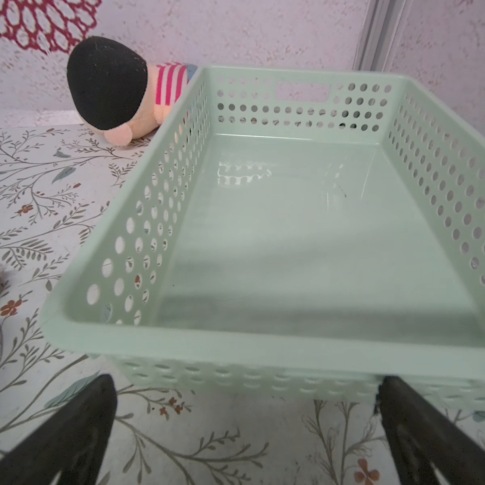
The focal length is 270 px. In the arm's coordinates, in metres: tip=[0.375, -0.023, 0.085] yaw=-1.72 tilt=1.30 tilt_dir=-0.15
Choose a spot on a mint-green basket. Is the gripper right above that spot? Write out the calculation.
Mint-green basket: pixel (284, 235)
Going straight down, the gripper lands at: (249, 449)
Gap right in the picture ≈ 0.032 m
Gap up in the picture ≈ 0.150 m
Picture right, in the arm's axes = (cos(yaw), sin(yaw)) = (cos(-1.72), sin(-1.72)) = (-0.149, -0.989)
Picture up, in the arm's axes = (-sin(yaw), cos(yaw)) = (0.989, -0.149)
Move = gap right × picture right + gap up × picture up = 0.032 × (-0.149, -0.989) + 0.150 × (0.989, -0.149) = (0.144, -0.054) m
New position = tip + move = (0.375, -0.023) + (0.144, -0.054) = (0.519, -0.077) m
Length of the move = √(0.144² + (-0.054)²) = 0.154 m
Lined up (within 0.02 m)? 0.154 ≥ 0.02, so no
